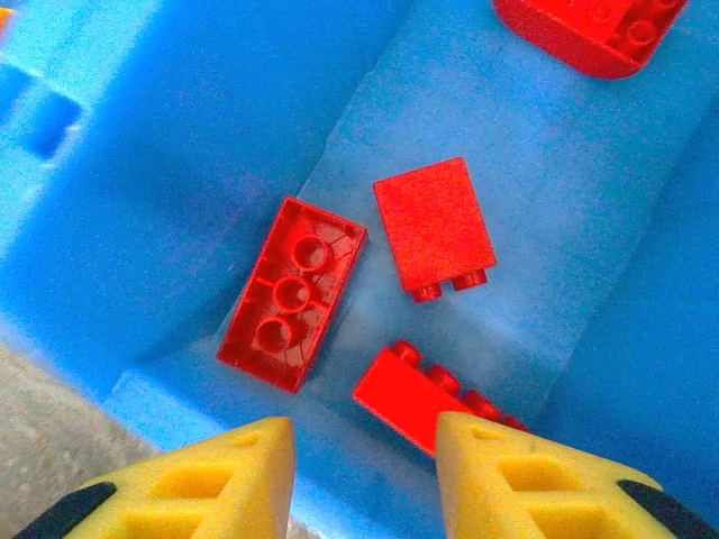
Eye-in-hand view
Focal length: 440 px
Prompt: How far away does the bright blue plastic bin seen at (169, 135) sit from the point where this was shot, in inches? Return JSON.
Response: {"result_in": 3.7}

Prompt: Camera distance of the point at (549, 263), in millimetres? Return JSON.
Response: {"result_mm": 171}

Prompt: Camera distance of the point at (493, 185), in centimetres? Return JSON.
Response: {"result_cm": 17.5}

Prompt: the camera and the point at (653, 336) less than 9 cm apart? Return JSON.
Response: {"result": false}

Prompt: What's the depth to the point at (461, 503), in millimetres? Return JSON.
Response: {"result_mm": 73}

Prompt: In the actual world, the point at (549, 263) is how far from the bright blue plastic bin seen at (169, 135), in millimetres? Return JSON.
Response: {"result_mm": 141}

